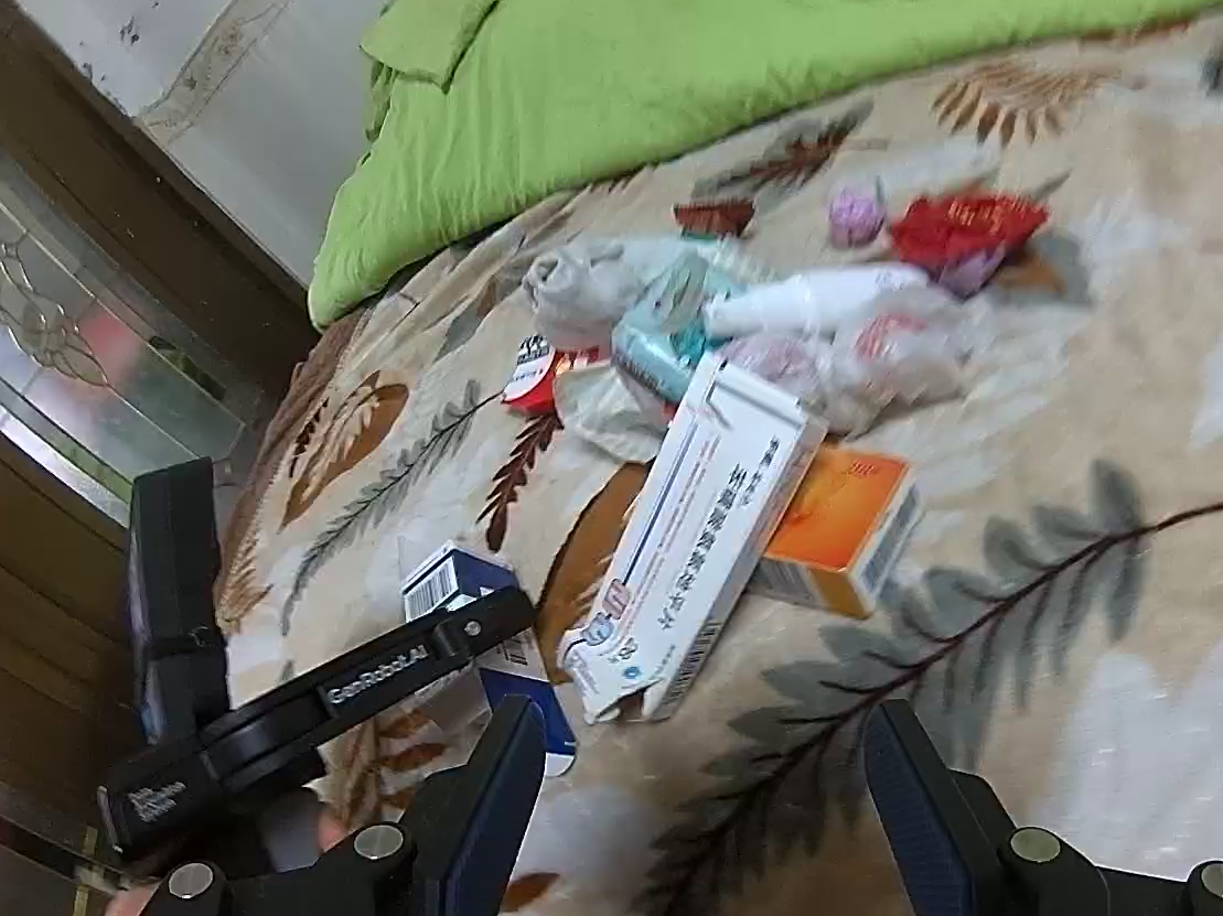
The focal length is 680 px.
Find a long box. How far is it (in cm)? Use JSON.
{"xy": [705, 523], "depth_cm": 20.5}
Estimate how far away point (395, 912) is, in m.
0.066
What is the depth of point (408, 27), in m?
0.539
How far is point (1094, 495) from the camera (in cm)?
18.2
